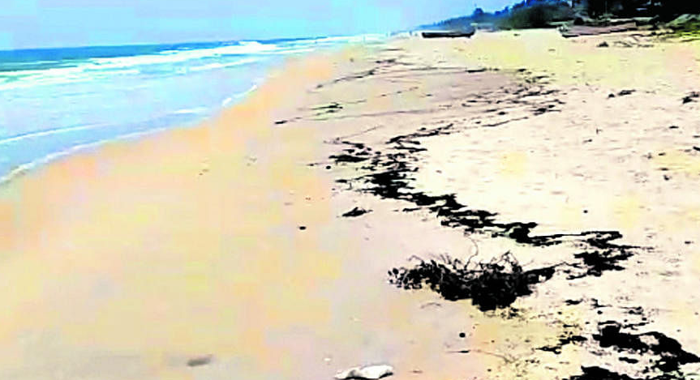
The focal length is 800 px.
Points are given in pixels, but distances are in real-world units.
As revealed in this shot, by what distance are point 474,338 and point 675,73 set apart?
40.9 ft

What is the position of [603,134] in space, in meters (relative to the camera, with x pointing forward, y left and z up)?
(8.73, -2.75, 0.61)

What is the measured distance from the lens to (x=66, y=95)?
22.3 metres

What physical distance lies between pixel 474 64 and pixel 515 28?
181 feet

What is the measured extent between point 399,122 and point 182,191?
475cm

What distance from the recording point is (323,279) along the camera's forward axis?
16.0 ft

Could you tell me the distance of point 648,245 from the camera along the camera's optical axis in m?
4.85

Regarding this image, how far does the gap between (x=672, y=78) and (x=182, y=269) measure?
11116mm

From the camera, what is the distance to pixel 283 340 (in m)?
3.96

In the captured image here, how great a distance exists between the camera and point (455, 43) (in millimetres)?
44074

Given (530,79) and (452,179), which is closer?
(452,179)

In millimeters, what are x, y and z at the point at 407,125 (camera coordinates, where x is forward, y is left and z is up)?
(11610, -832, 937)

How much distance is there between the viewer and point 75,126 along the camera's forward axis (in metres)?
14.6

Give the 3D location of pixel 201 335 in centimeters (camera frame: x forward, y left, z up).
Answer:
(407, 75, -74)

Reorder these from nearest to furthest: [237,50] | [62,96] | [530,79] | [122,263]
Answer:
[122,263] < [530,79] < [62,96] < [237,50]

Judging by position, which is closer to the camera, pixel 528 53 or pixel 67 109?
pixel 67 109

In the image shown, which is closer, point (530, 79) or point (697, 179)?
point (697, 179)

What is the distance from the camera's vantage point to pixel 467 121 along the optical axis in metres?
11.1

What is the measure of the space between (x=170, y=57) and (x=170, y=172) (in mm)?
48927

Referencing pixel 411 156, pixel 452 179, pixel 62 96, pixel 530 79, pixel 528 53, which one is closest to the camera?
pixel 452 179

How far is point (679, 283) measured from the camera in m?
4.17

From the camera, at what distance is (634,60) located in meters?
19.0

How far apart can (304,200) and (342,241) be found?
1.50 metres
